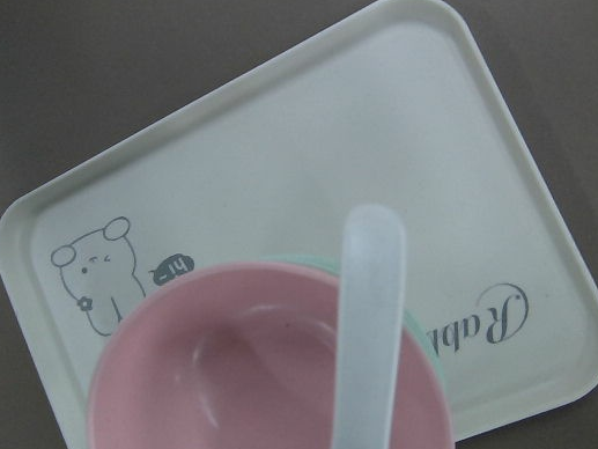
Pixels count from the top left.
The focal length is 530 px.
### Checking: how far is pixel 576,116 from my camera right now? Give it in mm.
approx. 264 millimeters

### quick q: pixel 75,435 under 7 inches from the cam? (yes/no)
no

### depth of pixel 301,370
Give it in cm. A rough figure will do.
approx. 24 centimeters

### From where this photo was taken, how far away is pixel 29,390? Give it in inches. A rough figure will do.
approx. 13 inches

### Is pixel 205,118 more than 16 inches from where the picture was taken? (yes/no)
no

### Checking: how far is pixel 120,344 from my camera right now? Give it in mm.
approx. 206 millimeters

